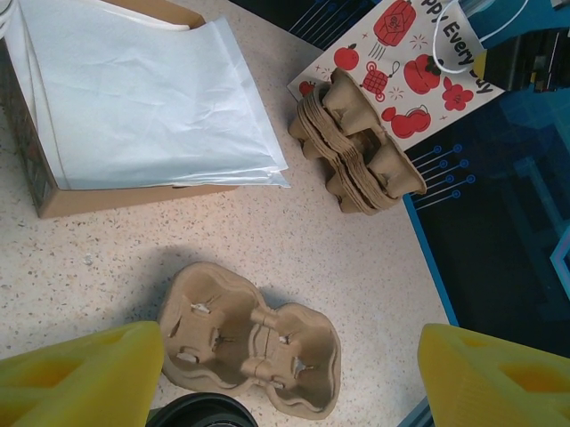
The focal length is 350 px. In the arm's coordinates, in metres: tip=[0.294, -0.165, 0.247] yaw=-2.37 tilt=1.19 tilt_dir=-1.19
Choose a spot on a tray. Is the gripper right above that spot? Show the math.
Tray: pixel (249, 342)
Going straight down, the gripper lands at: (57, 390)
Error right in the picture ≈ 0.133 m
Error up in the picture ≈ 0.046 m
Picture right, in the arm's axes = (cos(yaw), sin(yaw)) = (cos(-2.37), sin(-2.37)) = (-0.717, -0.697)
Picture up, in the arm's axes = (-sin(yaw), cos(yaw)) = (0.697, -0.717)
Move = error right × picture right + error up × picture up = 0.133 × (-0.717, -0.697) + 0.046 × (0.697, -0.717) = (-0.063, -0.126) m
New position = tip + move = (0.294, -0.165) + (-0.063, -0.126) = (0.231, -0.291) m
Length of the move = √((-0.063)² + (-0.126)²) = 0.141 m
Lined up (within 0.02 m)? 0.141 ≥ 0.02, so no
